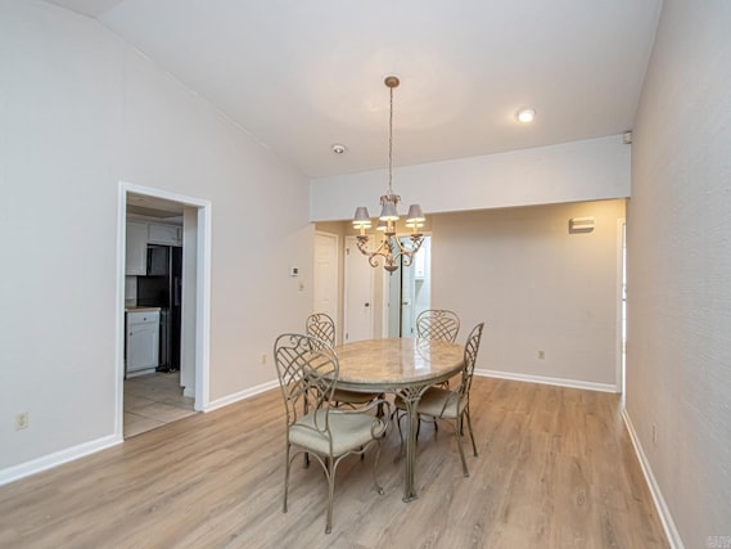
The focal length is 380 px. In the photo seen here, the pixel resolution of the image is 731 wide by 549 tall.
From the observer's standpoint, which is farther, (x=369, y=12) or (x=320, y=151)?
(x=320, y=151)

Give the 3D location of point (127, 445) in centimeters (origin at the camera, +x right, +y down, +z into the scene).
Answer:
(-191, 137, 303)

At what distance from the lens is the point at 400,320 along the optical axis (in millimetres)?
6792

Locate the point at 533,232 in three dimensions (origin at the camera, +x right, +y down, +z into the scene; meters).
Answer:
(2.21, -0.56, 5.04)

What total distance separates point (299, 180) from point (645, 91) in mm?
3738

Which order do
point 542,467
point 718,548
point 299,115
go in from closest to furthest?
point 718,548 → point 542,467 → point 299,115

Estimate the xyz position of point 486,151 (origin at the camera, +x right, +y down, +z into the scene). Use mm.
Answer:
(1307, -1336, 4138)

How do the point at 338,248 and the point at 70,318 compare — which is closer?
the point at 70,318

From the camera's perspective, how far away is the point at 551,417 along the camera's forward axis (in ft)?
12.3

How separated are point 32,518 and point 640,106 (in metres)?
5.02

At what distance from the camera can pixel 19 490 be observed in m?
2.37

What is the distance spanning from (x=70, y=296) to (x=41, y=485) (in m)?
1.26

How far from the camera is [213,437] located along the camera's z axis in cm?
320

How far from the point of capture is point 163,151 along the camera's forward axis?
3.40 m

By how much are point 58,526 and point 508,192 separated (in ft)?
14.6

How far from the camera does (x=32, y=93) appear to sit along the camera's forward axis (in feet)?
8.42

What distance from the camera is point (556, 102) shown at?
10.8 feet

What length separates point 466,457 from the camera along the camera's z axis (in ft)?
9.55

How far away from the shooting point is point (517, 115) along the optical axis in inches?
138

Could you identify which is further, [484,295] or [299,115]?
[484,295]

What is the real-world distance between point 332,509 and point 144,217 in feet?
16.2

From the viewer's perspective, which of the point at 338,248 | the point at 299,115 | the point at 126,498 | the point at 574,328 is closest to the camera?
the point at 126,498

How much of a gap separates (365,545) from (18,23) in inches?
152
